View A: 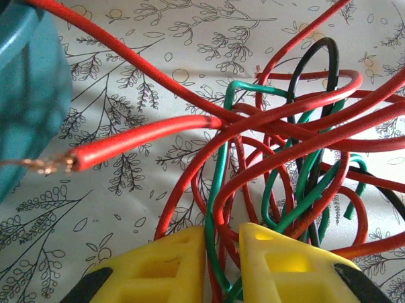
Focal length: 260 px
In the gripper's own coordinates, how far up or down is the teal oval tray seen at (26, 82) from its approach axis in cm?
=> up 5.4
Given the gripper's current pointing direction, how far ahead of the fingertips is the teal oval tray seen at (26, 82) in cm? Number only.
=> 1.0
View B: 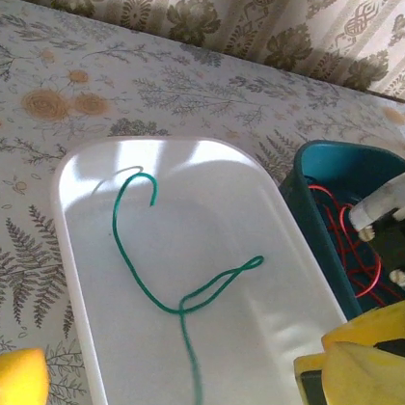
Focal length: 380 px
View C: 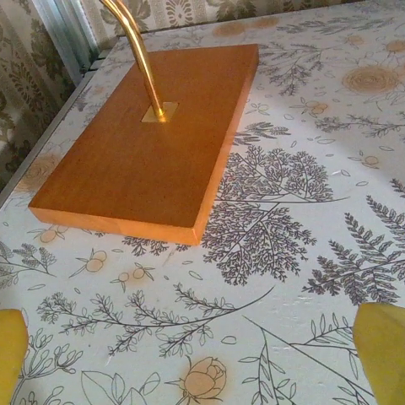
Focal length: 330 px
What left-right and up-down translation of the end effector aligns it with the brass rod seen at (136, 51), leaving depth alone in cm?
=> left 3.4; up 6.8
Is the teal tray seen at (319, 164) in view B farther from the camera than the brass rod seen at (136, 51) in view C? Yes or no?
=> Yes
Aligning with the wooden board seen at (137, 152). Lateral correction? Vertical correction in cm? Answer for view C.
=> left 3.4; up 0.3
